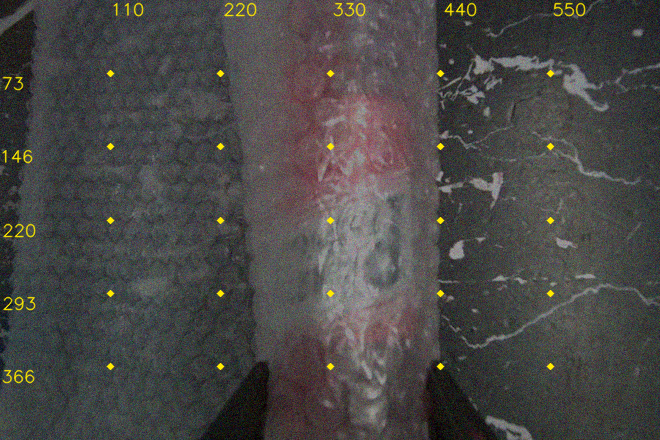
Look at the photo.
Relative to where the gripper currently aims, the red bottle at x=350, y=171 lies 0.0 inches left and 2.3 inches up.
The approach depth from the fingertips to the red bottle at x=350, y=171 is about 0.6 inches.
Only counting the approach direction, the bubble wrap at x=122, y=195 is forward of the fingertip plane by 3.6 inches.
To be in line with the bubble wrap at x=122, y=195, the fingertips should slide 4.9 inches left.
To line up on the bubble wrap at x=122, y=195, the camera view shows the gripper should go up.
